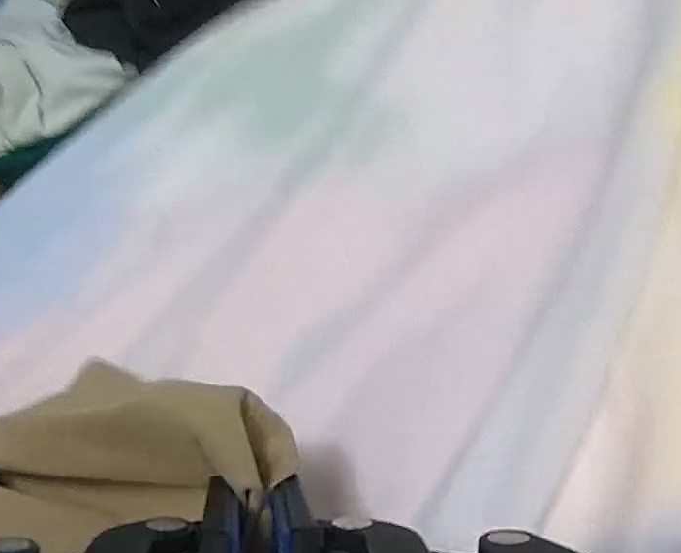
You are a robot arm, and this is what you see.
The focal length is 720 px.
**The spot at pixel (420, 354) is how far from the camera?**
The spot at pixel (420, 354) lies at roughly 21.1 centimeters from the camera.

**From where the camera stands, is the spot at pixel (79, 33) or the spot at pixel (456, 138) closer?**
Of the spot at pixel (79, 33) and the spot at pixel (456, 138), the shallower in depth is the spot at pixel (456, 138).

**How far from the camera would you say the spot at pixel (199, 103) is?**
In this image, the depth of the spot at pixel (199, 103) is roughly 39.3 centimeters.

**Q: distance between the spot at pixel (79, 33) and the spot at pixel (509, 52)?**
The distance from the spot at pixel (79, 33) to the spot at pixel (509, 52) is 85.7 centimeters.

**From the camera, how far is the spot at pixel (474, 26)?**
From the viewpoint of this photo, the spot at pixel (474, 26) is 33.2 centimeters away.

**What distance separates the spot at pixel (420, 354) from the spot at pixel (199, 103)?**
The real-world distance between the spot at pixel (420, 354) and the spot at pixel (199, 103) is approximately 24.1 centimeters.

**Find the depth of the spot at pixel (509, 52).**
The range from the camera to the spot at pixel (509, 52) is 30.5 centimeters.

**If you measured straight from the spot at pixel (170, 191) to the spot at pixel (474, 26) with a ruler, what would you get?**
The estimated distance from the spot at pixel (474, 26) to the spot at pixel (170, 191) is 16.9 centimeters.

